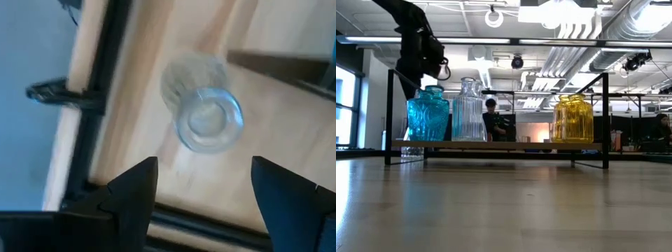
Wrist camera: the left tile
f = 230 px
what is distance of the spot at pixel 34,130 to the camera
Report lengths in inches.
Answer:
The depth is 45.4 inches.
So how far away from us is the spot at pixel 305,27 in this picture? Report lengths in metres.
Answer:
Its depth is about 0.183 metres.
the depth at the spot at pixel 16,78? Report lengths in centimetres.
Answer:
It's 108.1 centimetres away.
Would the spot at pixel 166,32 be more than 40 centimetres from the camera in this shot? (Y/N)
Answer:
N.
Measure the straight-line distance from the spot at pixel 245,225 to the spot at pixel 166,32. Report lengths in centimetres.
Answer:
Around 26.5 centimetres, point to point.
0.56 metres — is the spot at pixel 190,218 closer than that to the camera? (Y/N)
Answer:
Y.
